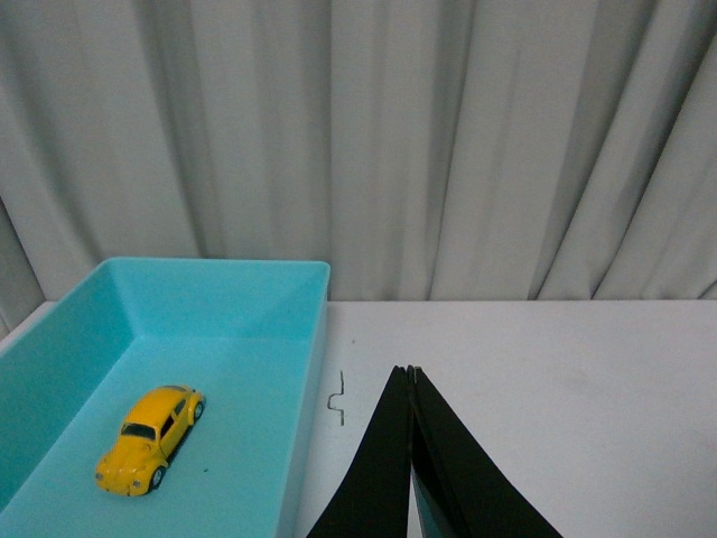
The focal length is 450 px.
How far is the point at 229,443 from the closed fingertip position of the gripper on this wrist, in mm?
339

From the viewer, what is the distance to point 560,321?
1.816 ft

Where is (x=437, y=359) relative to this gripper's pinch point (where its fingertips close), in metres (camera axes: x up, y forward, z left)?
(-0.071, 0.393, -0.079)

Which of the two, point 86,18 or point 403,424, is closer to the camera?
point 403,424

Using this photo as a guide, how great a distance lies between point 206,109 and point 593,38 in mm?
375

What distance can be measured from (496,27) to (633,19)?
136 millimetres

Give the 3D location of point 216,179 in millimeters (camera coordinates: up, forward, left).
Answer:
(103, 481, 152)

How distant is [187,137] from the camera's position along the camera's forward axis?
0.469 meters

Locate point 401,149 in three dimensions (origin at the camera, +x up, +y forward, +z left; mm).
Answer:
(130, 461, -45)

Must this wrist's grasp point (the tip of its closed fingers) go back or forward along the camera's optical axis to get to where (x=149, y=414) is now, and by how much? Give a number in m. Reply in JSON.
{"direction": "forward", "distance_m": 0.265}

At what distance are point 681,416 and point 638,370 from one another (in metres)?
0.062

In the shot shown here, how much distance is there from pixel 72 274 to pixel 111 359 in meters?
0.161

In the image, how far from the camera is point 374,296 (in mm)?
582

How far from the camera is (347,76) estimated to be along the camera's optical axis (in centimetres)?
41.6

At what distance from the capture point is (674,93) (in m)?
0.450

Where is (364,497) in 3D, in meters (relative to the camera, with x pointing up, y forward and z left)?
(-0.031, 0.063, -0.001)

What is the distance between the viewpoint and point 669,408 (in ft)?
1.449

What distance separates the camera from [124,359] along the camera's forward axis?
19.21 inches

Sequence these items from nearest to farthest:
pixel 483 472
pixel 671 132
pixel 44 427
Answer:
pixel 483 472, pixel 44 427, pixel 671 132

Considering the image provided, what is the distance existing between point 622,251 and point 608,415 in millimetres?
218

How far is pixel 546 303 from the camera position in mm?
587

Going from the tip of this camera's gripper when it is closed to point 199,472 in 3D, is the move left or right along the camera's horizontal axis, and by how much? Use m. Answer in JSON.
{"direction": "left", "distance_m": 0.139}

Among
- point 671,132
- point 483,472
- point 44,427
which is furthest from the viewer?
point 671,132

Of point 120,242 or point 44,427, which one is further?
point 120,242

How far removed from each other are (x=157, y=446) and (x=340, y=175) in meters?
0.305

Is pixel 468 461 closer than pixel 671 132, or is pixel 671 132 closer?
pixel 468 461

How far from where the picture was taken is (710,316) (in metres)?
0.560
